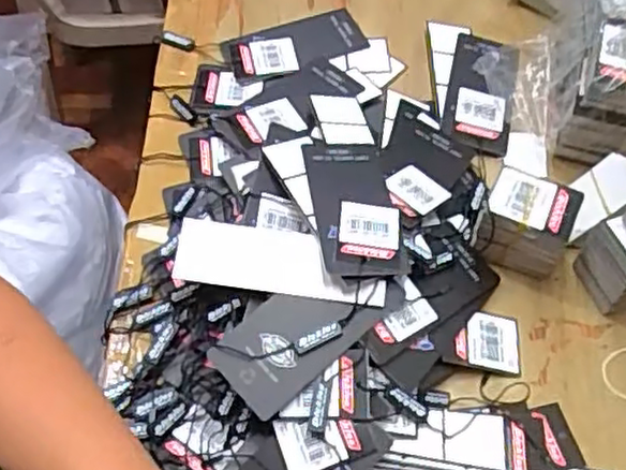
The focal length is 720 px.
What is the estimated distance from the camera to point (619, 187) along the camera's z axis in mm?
473

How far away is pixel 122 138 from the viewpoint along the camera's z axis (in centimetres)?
155.1

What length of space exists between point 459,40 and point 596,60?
0.414 ft

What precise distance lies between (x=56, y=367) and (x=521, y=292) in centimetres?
28.7

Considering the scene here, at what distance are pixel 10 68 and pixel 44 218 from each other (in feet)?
0.77

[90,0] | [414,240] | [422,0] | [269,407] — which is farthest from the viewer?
[90,0]

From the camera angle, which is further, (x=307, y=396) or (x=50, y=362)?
(x=307, y=396)

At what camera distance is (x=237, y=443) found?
402 mm

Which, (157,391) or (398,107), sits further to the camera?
(398,107)

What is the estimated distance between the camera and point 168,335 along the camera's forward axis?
42.8 centimetres

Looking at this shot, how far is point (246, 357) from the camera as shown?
0.39 meters

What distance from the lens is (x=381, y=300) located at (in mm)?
412

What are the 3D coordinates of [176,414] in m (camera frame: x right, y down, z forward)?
(-0.078, 0.102, 0.407)

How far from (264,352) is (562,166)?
0.27m

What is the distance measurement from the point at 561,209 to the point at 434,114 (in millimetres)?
129

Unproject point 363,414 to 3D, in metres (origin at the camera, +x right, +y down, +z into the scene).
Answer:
(0.027, 0.097, 0.389)

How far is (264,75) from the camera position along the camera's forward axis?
54.9 cm

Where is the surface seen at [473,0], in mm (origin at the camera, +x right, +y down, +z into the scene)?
(131, -191, 606)

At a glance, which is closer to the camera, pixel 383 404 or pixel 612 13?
pixel 383 404

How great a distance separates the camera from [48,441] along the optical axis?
0.957 ft

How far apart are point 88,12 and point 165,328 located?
995 millimetres

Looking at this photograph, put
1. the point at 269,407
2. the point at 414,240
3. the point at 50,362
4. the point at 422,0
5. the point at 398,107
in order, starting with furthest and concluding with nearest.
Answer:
the point at 422,0 → the point at 398,107 → the point at 414,240 → the point at 269,407 → the point at 50,362

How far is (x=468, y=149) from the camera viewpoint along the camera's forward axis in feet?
1.68
